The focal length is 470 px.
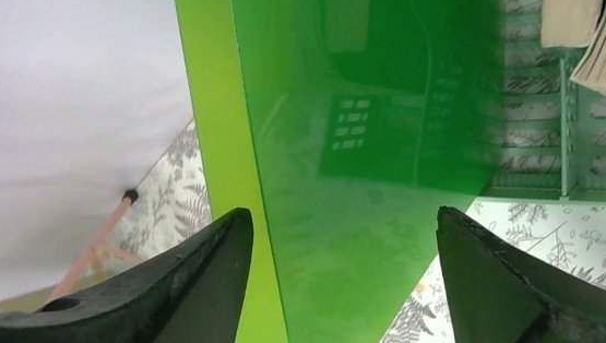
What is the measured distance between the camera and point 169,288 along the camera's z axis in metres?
0.087

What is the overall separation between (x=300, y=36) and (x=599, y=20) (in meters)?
0.150

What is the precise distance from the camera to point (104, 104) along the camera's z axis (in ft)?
1.773

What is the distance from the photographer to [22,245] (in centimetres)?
71.8

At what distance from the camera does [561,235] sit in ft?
1.317

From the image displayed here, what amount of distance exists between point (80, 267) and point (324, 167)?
0.496 meters

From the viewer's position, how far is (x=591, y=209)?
15.16 inches

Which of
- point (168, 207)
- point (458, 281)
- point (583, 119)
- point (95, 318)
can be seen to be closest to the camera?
point (95, 318)

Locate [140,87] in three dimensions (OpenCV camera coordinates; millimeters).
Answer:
(-183, -95, 552)

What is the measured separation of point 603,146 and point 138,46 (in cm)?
44.7

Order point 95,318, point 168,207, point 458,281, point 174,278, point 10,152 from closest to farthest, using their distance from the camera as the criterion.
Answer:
point 95,318, point 174,278, point 458,281, point 10,152, point 168,207

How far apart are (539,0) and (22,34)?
441 millimetres

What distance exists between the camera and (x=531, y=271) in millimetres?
87

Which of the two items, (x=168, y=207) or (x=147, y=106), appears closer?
(x=147, y=106)

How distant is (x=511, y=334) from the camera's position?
79 millimetres

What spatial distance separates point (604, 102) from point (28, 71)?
50.4 cm

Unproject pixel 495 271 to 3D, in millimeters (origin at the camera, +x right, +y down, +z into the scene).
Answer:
(37, 19, 88)

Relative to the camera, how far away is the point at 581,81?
0.692 feet

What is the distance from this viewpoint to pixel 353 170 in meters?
0.189

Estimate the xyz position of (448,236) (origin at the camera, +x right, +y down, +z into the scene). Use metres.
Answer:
(0.041, 0.018, 0.129)

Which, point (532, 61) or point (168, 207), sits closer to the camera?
point (532, 61)

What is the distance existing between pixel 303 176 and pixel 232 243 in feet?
0.140
